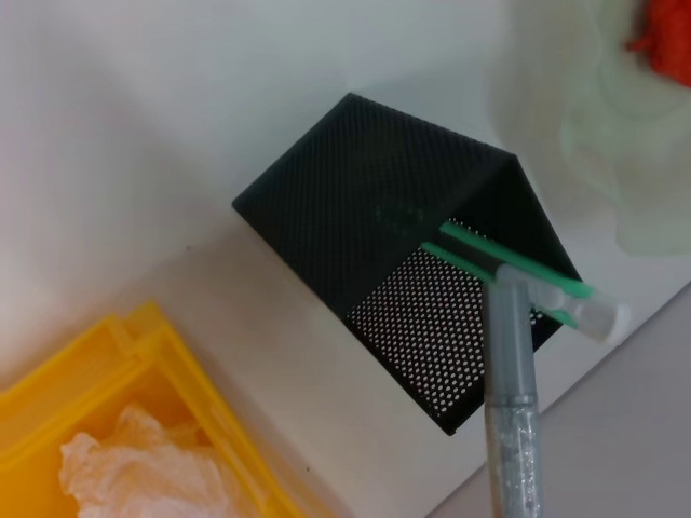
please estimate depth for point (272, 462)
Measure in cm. It's roughly 33.5 centimeters from the lens.
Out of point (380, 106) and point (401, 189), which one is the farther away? Probably point (380, 106).
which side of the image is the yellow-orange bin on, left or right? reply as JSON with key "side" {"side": "left"}
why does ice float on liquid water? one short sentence Ice floats because it is less dense than liquid water.
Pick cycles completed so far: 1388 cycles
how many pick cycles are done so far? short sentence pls 1388 pick cycles have been completed so far.
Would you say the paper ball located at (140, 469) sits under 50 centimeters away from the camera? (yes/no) Yes
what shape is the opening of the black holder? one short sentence The opening is four-sided, roughly a square or rectangle.
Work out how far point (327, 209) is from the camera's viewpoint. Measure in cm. Somewhere near 22.6 centimeters.
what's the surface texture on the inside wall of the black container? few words mesh with lots of small holes
